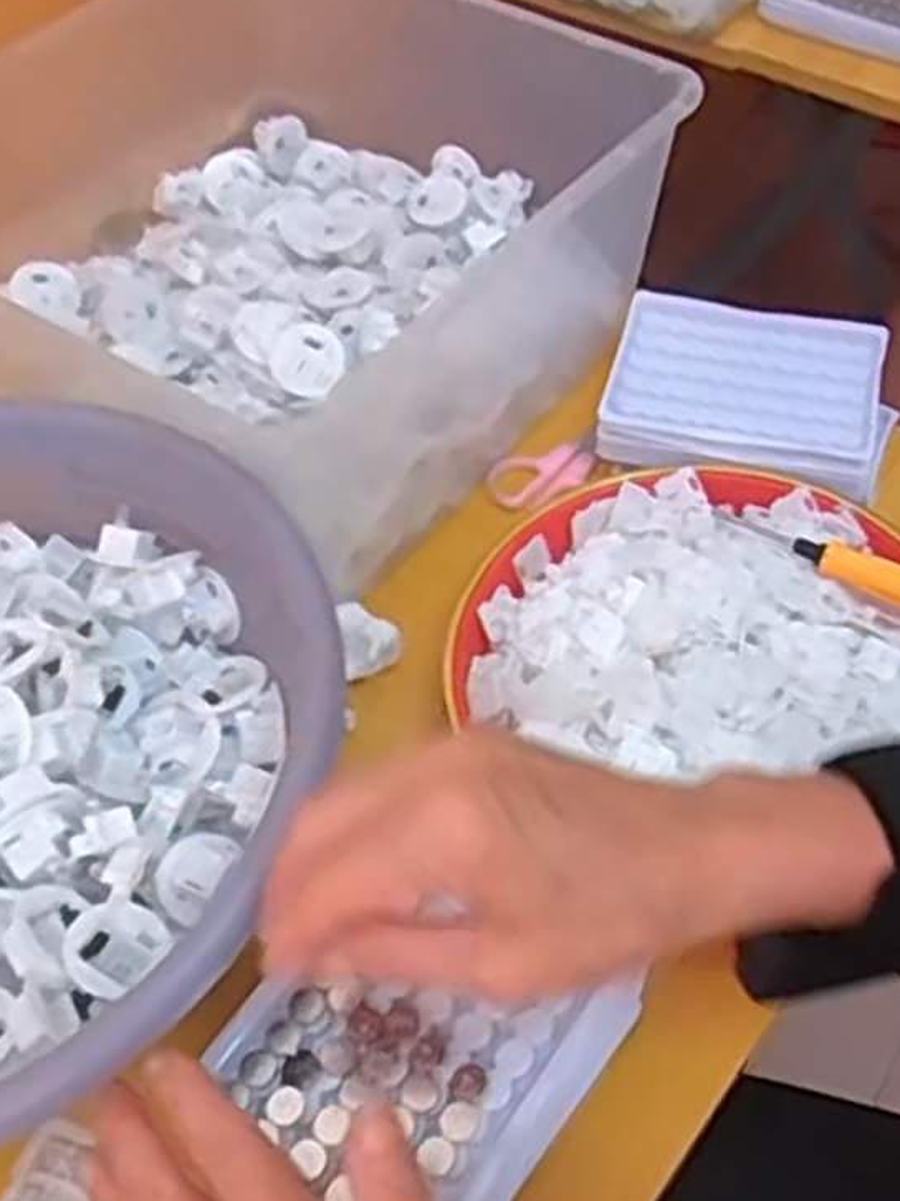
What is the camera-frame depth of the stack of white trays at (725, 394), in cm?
63.5
